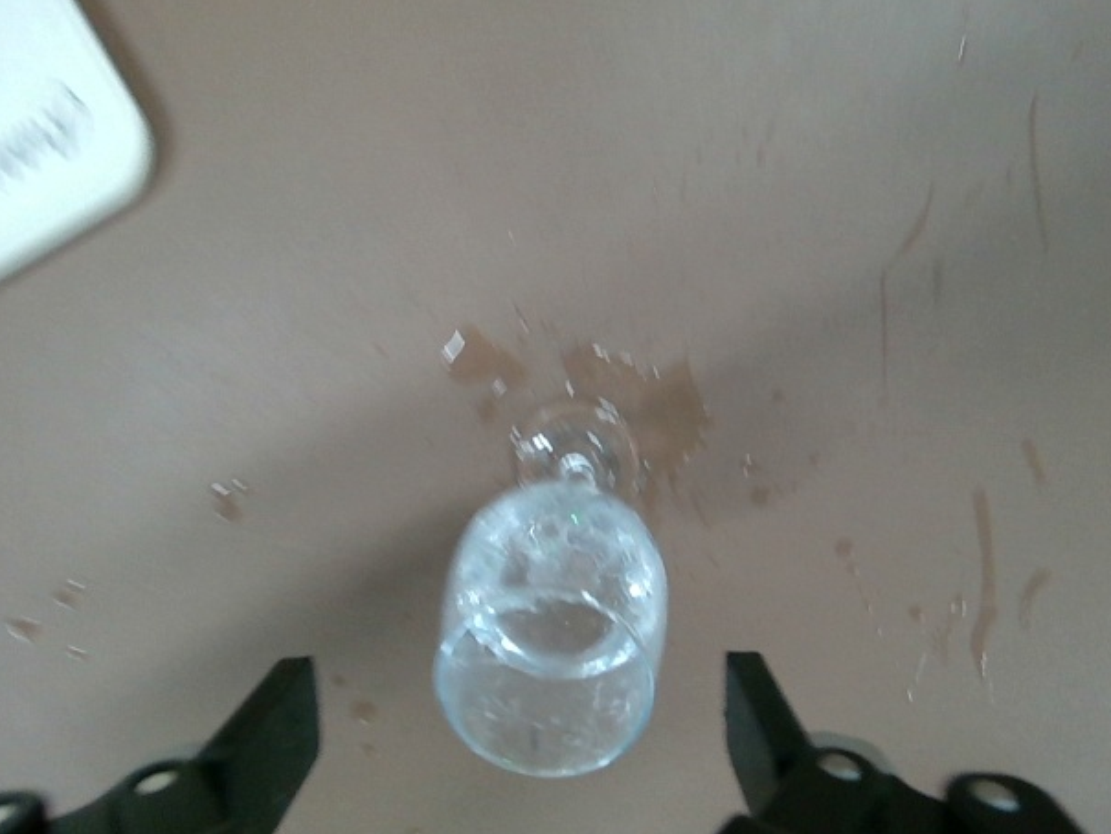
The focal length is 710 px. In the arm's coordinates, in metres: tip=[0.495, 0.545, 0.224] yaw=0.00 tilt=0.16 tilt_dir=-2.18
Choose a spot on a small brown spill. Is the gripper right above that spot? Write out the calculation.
Small brown spill: pixel (1040, 577)
Where the gripper would land: (561, 509)
Offset right in the picture ≈ 0.254 m
Offset up in the picture ≈ -0.091 m
Picture right, in the arm's axes = (cos(yaw), sin(yaw)) = (cos(0.00), sin(0.00)) = (1.000, 0.000)
Picture up, in the arm's axes = (-sin(yaw), cos(yaw)) = (0.000, 1.000)
Move = offset right × picture right + offset up × picture up = 0.254 × (1.000, 0.000) + (-0.091) × (0.000, 1.000) = (0.254, -0.091) m
Target = tip + move = (0.495, 0.545) + (0.254, -0.091) = (0.749, 0.454) m
Length of the move = √(0.254² + (-0.091)²) = 0.270 m
Lined up (within 0.02 m)? 0.270 ≥ 0.02, so no
